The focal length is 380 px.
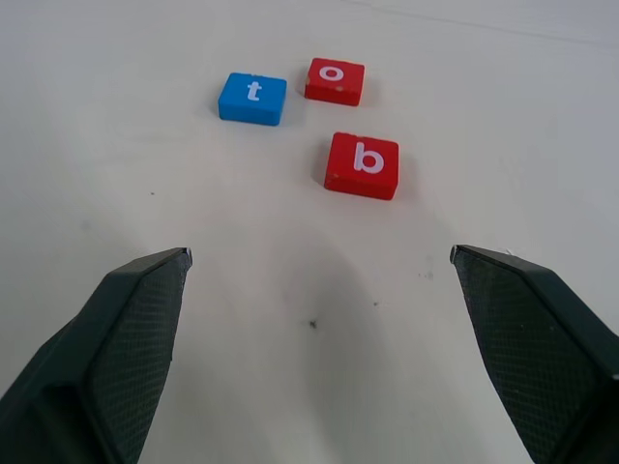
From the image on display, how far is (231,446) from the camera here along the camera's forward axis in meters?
0.101

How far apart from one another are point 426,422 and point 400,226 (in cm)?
7.5

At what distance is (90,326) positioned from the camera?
0.062 m

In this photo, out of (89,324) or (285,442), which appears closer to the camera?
(89,324)

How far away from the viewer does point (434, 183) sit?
173mm

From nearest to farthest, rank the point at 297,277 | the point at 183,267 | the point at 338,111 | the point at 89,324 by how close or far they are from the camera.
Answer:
the point at 89,324
the point at 183,267
the point at 297,277
the point at 338,111

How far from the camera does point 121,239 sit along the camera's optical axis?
5.75 inches

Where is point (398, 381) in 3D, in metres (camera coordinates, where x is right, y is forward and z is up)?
(0.028, 0.113, -0.045)

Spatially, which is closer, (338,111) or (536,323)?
(536,323)

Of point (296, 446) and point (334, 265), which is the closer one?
point (296, 446)

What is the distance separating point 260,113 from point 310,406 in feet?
0.448

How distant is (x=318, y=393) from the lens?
112 mm

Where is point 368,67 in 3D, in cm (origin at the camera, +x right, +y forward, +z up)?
(4.0, 23.7, 10.3)

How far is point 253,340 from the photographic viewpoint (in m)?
0.122

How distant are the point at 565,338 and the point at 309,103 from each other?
0.176m

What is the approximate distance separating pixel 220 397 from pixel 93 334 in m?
0.058

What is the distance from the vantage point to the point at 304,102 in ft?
0.688

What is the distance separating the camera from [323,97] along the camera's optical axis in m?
0.208

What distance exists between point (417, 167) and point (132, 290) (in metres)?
0.145

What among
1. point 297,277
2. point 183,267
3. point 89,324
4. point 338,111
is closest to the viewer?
point 89,324

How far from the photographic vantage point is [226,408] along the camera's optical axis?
0.107 meters

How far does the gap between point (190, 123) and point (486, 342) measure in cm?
16.9

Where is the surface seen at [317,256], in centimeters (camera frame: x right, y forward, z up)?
(0.5, 14.5, -1.0)
